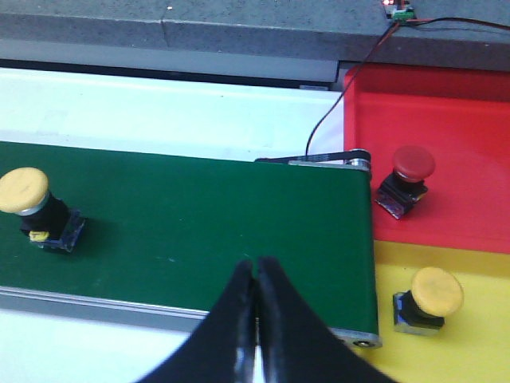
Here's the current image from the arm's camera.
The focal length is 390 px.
Question: Printed on a clear overhead transparency and flipped over, which side of the yellow button seen at [24, 187] would the large round red button seen at [413, 161] show up on, right or left?
Answer: Left

Question: Sweeping across the image from its right edge, which of the large round red button seen at [413, 161] or the yellow button seen at [24, 187] would the gripper draw level with first?
Answer: The large round red button

